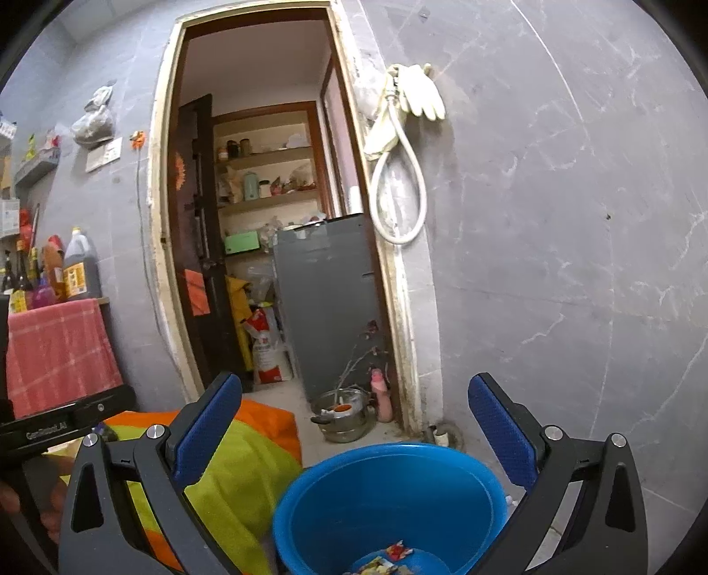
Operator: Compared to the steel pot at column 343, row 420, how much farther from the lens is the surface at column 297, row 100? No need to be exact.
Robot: 852 millimetres
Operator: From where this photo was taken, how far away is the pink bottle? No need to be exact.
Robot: 1038 millimetres
